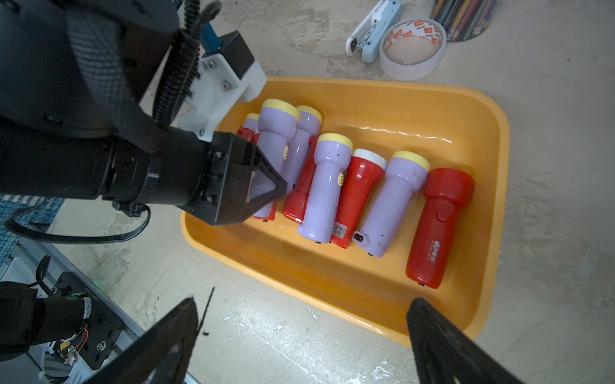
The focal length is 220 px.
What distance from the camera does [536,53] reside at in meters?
0.297

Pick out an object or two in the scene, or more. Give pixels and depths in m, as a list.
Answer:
- yellow-orange storage box (333, 300): 0.228 m
- red flashlight (440, 226): 0.235 m

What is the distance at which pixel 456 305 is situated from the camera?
0.726ft

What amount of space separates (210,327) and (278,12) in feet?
1.918

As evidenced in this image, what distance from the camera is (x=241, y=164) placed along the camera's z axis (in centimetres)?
18.0

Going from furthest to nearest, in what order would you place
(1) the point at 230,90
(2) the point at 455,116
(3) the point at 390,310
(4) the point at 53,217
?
1. (4) the point at 53,217
2. (2) the point at 455,116
3. (3) the point at 390,310
4. (1) the point at 230,90

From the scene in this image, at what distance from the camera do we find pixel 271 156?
0.921ft

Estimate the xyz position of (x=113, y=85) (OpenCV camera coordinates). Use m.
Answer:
(-0.080, -0.041, 0.088)

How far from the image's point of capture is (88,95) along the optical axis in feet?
0.304

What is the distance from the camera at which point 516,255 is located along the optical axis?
24.3 cm

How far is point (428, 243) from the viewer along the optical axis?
0.771 ft

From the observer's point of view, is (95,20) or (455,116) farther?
(455,116)

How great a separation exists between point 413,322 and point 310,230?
0.557 ft

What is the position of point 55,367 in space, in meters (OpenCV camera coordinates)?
(-0.428, 0.278, 0.361)

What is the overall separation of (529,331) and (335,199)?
229mm

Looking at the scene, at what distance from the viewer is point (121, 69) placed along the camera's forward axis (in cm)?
8.5

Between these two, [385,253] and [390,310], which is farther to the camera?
[385,253]

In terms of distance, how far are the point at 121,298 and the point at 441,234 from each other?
0.508 metres
